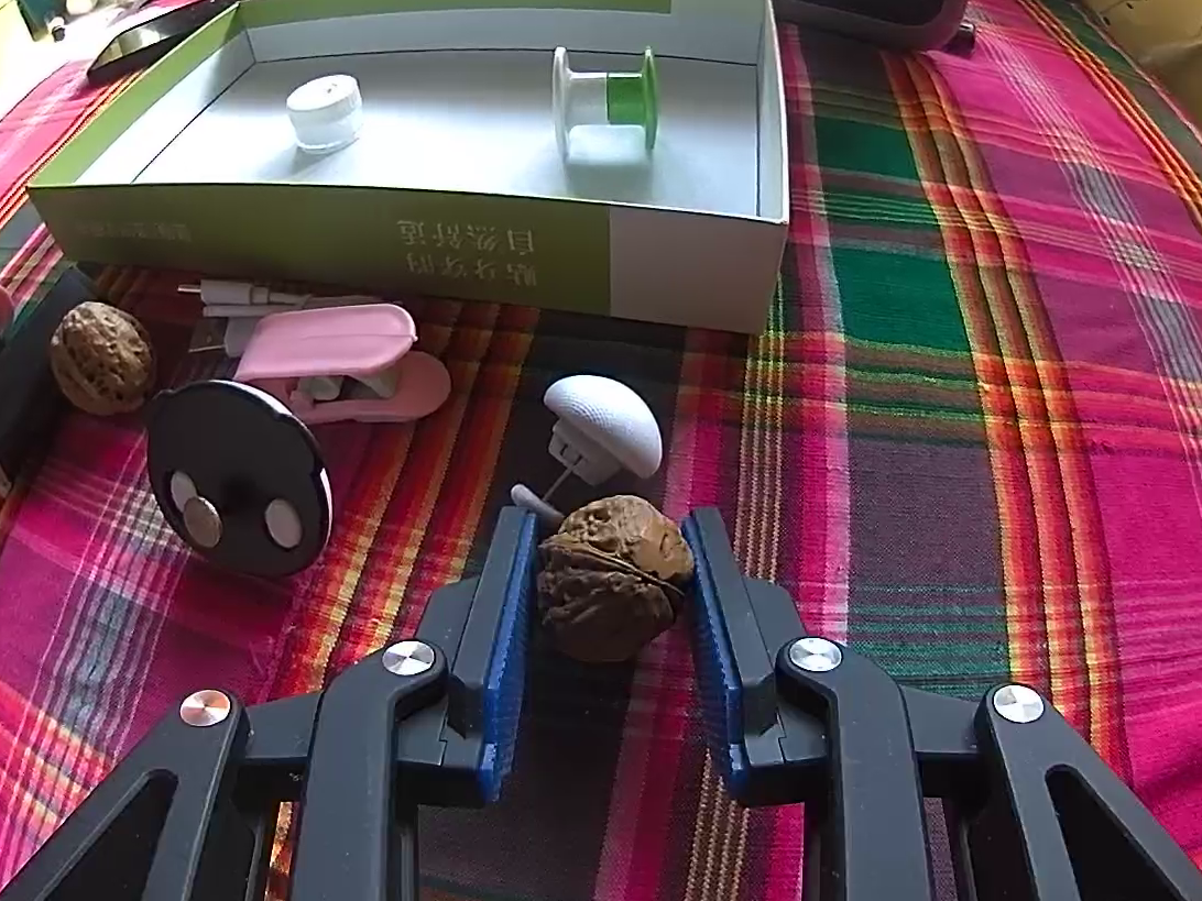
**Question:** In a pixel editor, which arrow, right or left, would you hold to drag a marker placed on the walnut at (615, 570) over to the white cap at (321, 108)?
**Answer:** left

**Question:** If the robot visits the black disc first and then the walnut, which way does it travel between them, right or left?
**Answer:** right

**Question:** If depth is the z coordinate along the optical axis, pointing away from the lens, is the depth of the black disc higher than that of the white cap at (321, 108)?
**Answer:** no

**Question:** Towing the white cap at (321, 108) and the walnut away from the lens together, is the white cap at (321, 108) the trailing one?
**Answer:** no

